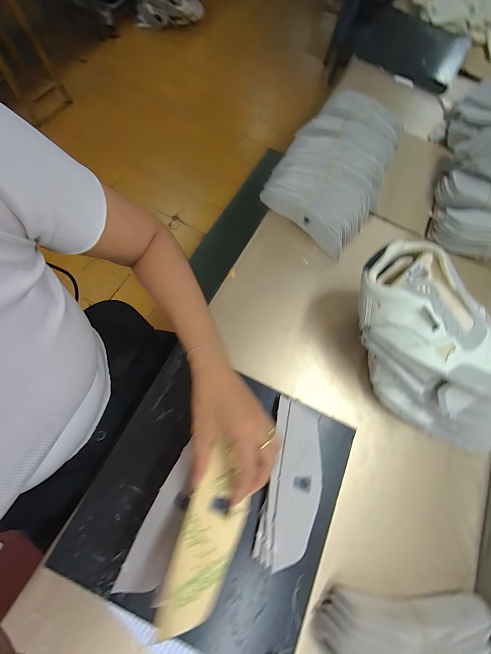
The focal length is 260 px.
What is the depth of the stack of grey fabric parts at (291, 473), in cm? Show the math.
Endpoints: (304, 404), (274, 573)
Real span ≈ 22.7 cm
Apparent span = √((304 − 274)² + (573 − 404)²) = 172 px
Depth = focal length × real span ÷ apparent span = 260 × 22.7 ÷ 172 = 34.3 cm
